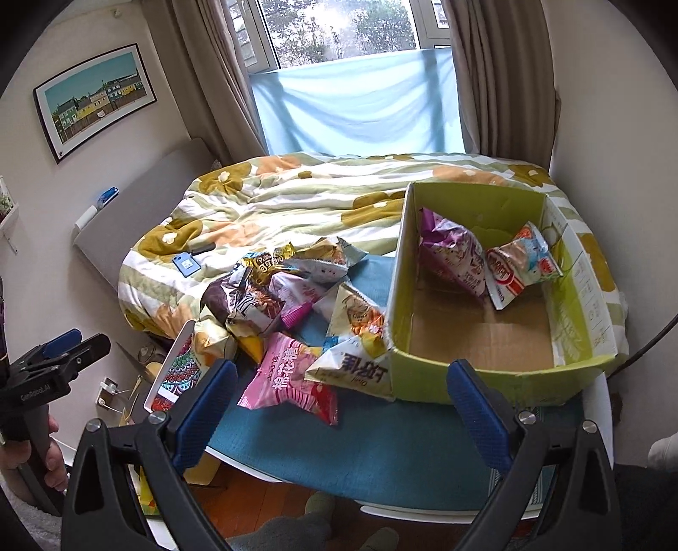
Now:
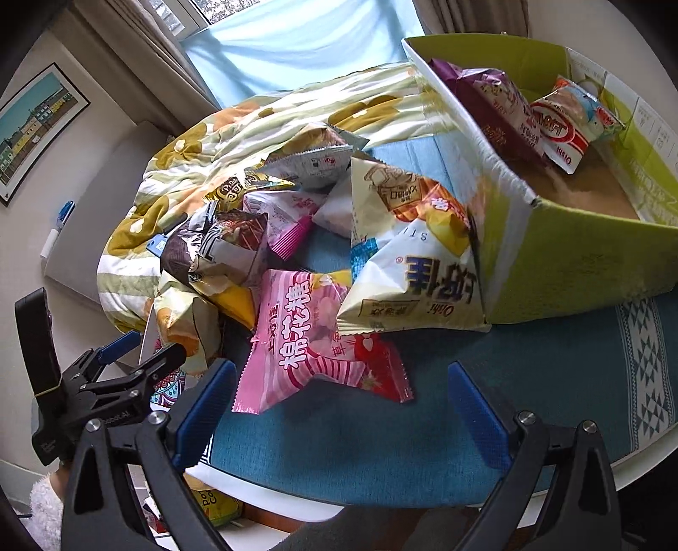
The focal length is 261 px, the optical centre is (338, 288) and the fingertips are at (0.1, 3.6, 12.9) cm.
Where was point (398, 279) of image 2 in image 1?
[337, 362]
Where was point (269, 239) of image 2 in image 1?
[282, 313]
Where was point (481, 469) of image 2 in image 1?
[367, 478]
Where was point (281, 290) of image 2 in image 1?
[282, 347]
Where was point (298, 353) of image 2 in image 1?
[283, 383]
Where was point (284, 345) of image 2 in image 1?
[276, 377]
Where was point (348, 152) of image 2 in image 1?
[344, 271]
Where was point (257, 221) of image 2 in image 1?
[278, 303]
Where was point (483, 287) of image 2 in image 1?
[388, 376]
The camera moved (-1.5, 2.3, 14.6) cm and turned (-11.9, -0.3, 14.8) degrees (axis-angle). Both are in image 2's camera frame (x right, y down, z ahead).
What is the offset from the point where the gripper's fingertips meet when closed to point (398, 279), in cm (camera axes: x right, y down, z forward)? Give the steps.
In image 1: (337, 362)
Lens distortion: small
Without the rotation = (337, 362) rotated by (11.9, 0.3, -14.8) degrees = (350, 304)
Parallax in x = 350 - 398 = -48 px
Pixels from centre = 350 - 338 = 12 px
Depth = (focal length * move right - pixels from centre * move ahead) / parallax = (261 * (-1.5) - 12 * 14.6) / (-48) = (-391.5 - 175.2) / (-48) = -566.7 / (-48) = 11.8 cm
Right of the camera = (x - centre x) * depth / focal length = (398 - 338) * 11.8 / 261 = 2.7 cm
Down from the camera = (y - centre y) * depth / focal length = (279 - 288) * 11.8 / 261 = -0.4 cm
Offset = (right, down, depth) - fingertips = (2.7, -0.4, 11.8) - (0.1, 3.6, 12.9) = (2.6, -4.0, -1.1) cm
Between the fingers? no
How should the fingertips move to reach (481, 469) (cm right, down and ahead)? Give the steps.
In image 1: (367, 478)
Lens distortion: too large to triangulate
Depth by eye ≈ 12.6 cm
Right of the camera ≈ 9.8 cm
Down from the camera ≈ 12.4 cm
Offset = (right, down, depth) - fingertips = (9.8, 12.4, 12.6) - (0.1, 3.6, 12.9) = (9.7, 8.8, -0.3) cm
Between the fingers? no
